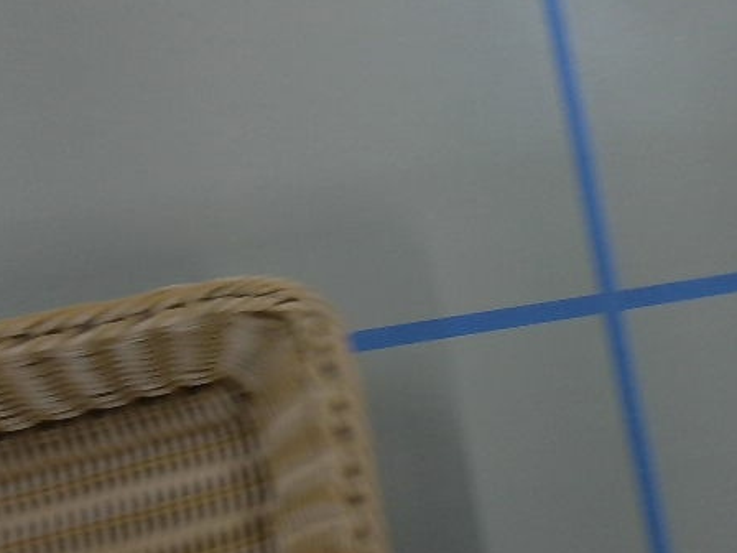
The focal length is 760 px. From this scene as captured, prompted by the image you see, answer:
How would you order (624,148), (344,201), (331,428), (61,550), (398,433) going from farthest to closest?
(624,148)
(344,201)
(398,433)
(61,550)
(331,428)

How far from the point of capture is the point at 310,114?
15.23 inches

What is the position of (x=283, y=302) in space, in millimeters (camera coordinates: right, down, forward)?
(-33, 10, 293)

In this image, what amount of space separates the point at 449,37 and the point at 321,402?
0.218 meters

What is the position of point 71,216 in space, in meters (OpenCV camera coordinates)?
(-0.139, -0.028, 0.359)

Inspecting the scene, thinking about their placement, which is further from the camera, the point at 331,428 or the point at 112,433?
the point at 112,433

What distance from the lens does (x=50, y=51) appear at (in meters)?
0.377

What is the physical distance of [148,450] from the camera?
32.5 cm

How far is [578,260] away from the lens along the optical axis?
387 mm

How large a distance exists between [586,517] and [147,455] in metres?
0.205

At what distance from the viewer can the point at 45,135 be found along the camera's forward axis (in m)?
0.367

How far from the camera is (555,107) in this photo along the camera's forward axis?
405mm

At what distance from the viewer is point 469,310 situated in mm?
374

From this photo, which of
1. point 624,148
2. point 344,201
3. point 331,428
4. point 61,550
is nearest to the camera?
point 331,428

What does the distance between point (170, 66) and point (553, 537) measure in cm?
29.3

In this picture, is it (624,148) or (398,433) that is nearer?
(398,433)

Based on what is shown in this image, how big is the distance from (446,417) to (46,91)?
248 mm

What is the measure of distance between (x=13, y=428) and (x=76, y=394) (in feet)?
0.111

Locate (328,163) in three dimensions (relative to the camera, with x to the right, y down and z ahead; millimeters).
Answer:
(-20, -56, 382)

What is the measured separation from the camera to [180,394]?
0.334 m

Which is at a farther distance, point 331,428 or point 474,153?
point 474,153

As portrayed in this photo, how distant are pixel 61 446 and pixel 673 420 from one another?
287mm

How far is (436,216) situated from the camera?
0.383m
